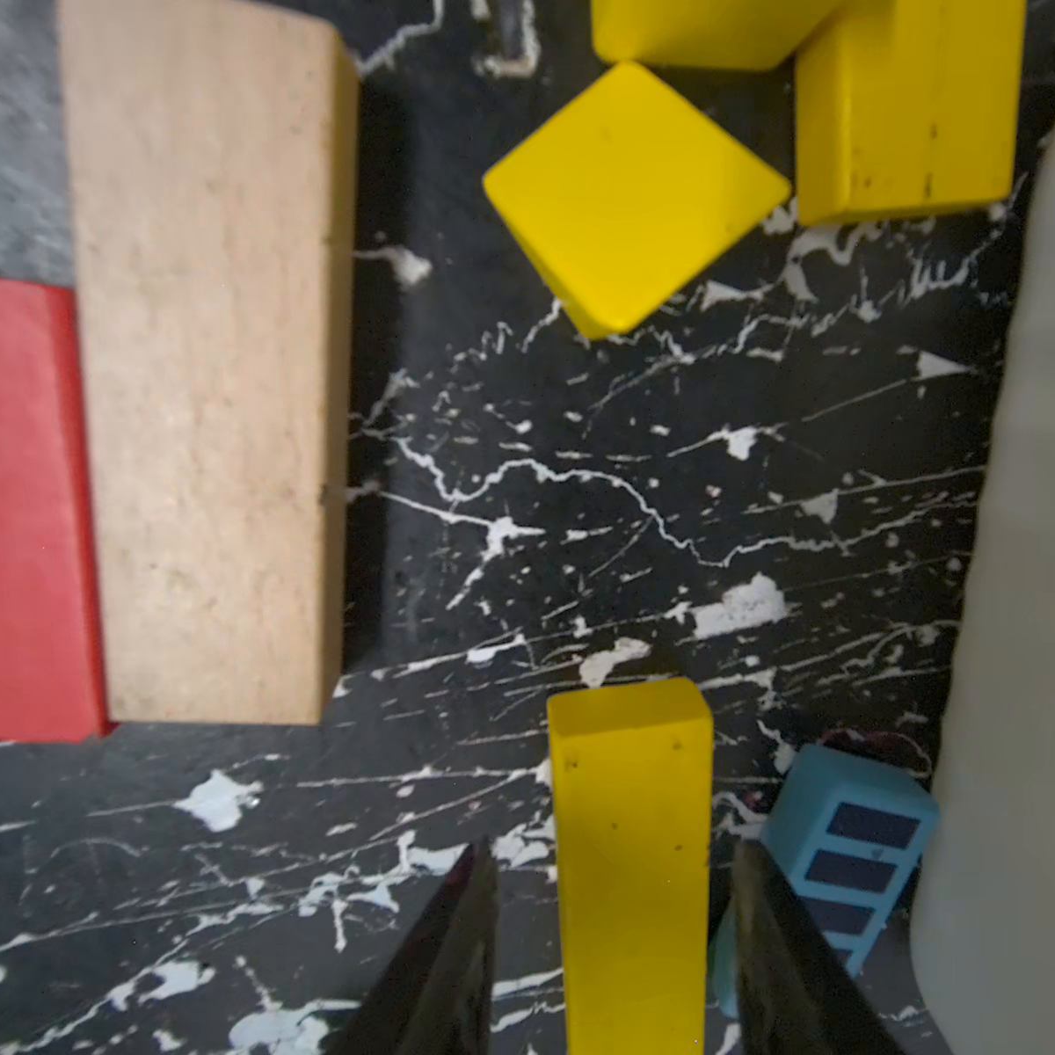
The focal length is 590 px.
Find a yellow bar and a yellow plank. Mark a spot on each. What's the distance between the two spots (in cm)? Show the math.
Yellow bar: pixel (908, 71), depth ≈ 8.4 cm
Yellow plank: pixel (627, 738), depth ≈ 10.5 cm
Gap across the image ≈ 10.3 cm
Depth gap = 10.5 - 8.4 = 2.1 cm
Distance = √(gap across the image² + depth gap²) = √(10.3² + 2.1²) = 10.5 cm
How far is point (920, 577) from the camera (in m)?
0.12
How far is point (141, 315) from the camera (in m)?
0.07
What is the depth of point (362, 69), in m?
0.08
